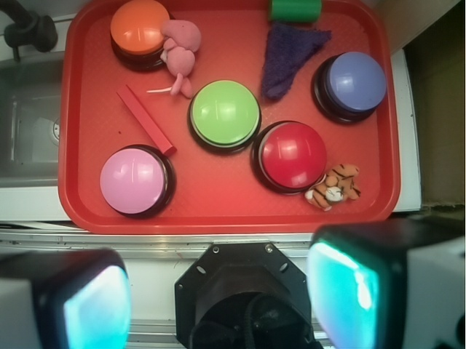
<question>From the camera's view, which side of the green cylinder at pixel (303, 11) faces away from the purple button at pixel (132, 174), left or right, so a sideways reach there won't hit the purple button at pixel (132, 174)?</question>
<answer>right</answer>
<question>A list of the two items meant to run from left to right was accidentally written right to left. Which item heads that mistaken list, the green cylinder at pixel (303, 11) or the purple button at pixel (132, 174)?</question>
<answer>the green cylinder</answer>
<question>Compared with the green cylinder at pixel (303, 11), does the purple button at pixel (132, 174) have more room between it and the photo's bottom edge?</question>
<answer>no</answer>
